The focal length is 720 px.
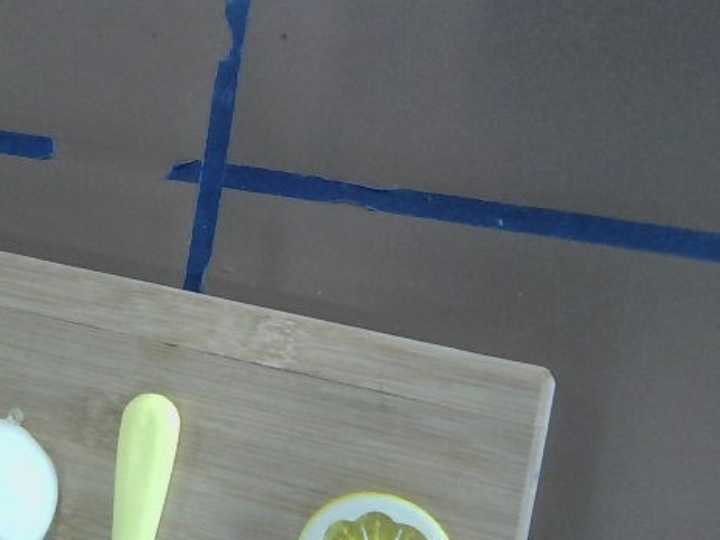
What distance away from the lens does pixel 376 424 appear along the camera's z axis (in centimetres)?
25.8

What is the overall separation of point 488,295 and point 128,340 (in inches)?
5.39

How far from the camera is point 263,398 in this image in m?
0.27

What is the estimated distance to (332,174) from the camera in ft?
0.90

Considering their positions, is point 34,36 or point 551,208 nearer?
point 551,208

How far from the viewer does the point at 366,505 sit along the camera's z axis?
0.831 feet

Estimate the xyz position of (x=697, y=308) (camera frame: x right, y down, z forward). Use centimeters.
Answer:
(11.6, 1.3, 25.6)

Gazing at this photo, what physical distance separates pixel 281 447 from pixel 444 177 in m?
0.12

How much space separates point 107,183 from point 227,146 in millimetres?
54

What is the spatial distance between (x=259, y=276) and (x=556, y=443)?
12.5cm

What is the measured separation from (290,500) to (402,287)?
0.09m

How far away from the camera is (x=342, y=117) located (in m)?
0.27

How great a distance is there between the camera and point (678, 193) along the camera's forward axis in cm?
25.5

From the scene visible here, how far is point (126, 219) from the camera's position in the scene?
28.8cm

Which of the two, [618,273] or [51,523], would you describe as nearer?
[618,273]

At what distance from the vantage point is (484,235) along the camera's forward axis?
266mm

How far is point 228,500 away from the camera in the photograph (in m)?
0.27

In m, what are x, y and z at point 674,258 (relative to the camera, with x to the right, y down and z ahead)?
(0.109, -0.004, 0.256)

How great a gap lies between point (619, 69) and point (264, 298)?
155mm

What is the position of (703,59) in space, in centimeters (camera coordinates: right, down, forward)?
(11.8, -7.3, 25.1)

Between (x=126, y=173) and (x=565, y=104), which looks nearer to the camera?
(x=565, y=104)
